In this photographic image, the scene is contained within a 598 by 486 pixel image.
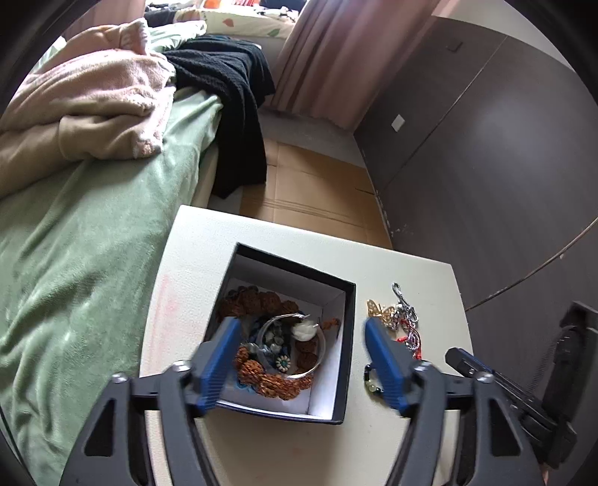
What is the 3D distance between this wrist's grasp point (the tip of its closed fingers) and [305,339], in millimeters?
51

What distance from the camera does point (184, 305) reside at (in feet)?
0.590

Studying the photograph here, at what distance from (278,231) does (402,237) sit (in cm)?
84.1

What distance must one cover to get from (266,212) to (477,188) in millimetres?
780

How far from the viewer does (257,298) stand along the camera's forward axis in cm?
18.0

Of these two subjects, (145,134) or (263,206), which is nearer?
(145,134)

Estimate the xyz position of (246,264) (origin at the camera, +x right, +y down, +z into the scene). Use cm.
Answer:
(-4.3, 0.4, 17.8)

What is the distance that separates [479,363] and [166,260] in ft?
1.058

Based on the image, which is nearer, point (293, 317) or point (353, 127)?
point (293, 317)

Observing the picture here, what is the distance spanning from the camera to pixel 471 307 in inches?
22.59

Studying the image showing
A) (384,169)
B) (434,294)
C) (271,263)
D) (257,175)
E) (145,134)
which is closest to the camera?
(271,263)

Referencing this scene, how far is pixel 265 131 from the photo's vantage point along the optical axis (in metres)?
1.127

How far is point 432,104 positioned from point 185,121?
105.9 cm

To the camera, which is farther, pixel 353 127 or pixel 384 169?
pixel 353 127

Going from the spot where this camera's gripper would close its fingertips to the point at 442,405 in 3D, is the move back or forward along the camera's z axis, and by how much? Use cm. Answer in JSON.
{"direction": "back", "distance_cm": 8.0}

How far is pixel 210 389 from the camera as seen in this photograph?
0.220 ft

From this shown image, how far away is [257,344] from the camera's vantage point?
167mm

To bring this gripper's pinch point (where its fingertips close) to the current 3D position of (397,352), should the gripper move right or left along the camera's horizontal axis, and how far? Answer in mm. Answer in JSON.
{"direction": "right", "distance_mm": 40}

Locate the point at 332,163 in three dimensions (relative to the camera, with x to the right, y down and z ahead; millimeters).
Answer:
(173, -529, 1180)

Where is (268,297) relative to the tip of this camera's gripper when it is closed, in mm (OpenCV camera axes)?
(-26, -4, 53)

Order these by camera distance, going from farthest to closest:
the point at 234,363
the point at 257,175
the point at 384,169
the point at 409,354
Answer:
the point at 384,169
the point at 257,175
the point at 234,363
the point at 409,354

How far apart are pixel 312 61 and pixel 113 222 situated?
4.424 ft

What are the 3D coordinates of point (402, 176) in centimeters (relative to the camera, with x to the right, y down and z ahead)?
(48.9, -40.1, 98.2)

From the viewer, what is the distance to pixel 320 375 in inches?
6.99

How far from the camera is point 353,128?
4.630 ft

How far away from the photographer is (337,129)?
143.2 cm

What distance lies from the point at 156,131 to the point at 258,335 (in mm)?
318
